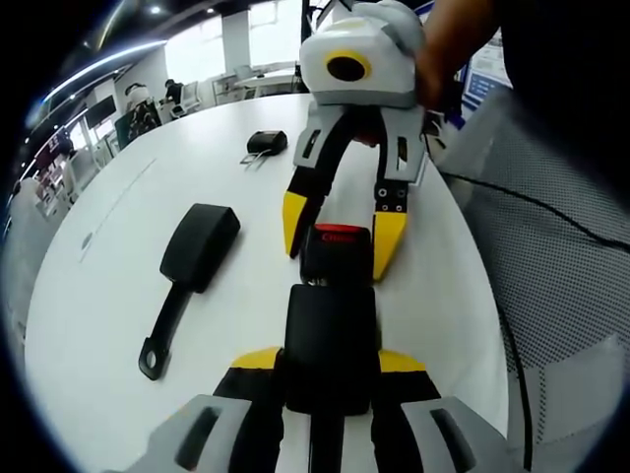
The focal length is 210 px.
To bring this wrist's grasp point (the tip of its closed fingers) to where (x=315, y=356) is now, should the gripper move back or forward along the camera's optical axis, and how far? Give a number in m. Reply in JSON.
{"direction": "back", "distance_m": 0.022}

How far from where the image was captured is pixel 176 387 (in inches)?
3.89

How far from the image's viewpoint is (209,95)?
3.015 metres

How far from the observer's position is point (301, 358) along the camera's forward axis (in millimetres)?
93

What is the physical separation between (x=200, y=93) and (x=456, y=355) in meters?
5.047

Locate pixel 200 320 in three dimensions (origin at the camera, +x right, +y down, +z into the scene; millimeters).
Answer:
(-94, 52, 132)

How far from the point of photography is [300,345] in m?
0.097

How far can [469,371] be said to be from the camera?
0.108 m

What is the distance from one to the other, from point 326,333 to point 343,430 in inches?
2.17

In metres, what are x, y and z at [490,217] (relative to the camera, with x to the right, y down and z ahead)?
(0.186, -0.039, 0.177)

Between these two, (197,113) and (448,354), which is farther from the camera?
(197,113)

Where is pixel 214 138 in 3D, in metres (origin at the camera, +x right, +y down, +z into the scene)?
(-0.227, -0.233, 0.338)

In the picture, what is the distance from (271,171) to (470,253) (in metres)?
0.244

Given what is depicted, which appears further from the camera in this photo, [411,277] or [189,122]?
[189,122]

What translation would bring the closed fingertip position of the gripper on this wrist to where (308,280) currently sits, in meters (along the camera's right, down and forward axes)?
(-0.014, -0.039, 0.024)

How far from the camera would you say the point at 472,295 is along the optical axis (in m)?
0.144

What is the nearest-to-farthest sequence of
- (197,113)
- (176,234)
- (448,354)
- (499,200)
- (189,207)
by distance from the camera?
(448,354), (176,234), (499,200), (189,207), (197,113)

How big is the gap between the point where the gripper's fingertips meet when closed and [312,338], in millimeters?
25

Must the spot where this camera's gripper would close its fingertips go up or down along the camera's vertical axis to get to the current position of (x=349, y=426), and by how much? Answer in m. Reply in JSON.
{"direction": "down", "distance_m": 0.047}

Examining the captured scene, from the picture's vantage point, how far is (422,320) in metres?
0.134

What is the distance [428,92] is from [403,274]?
0.150 m

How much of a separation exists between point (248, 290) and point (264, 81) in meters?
2.157

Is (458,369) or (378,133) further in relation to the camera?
(378,133)

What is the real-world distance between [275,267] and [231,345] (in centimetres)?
6.9

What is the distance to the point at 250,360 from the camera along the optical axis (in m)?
0.087

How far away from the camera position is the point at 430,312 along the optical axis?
13.7 centimetres

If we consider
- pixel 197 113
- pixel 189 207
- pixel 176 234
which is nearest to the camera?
pixel 176 234
